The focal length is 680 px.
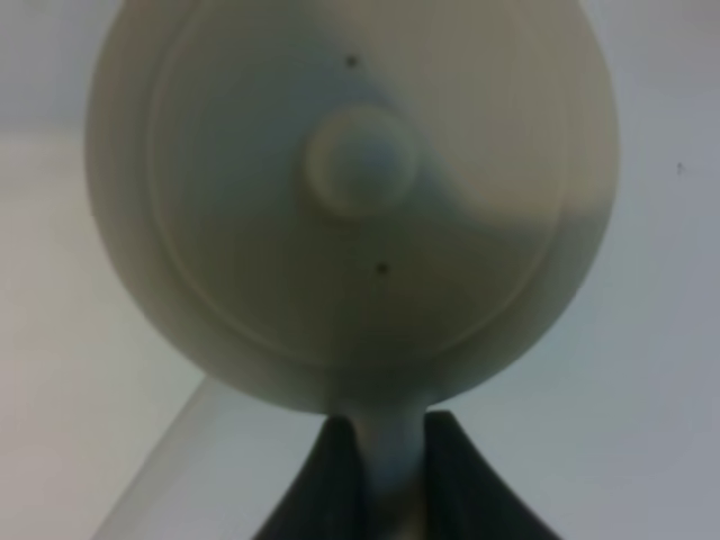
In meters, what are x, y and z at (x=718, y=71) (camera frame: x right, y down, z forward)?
(0.132, -0.075, 0.251)

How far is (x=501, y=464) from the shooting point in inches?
11.68

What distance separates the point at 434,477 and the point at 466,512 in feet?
0.04

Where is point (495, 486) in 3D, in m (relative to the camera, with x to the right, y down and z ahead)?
(0.018, 0.028, 0.091)

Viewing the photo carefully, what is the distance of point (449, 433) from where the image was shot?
106 mm

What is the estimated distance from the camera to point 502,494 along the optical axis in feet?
0.29

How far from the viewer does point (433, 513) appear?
101 mm

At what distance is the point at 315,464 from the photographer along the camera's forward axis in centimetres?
9.9

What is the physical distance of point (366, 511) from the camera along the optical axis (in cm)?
10.6

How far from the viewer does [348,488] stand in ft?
0.30

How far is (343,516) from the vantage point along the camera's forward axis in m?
0.09
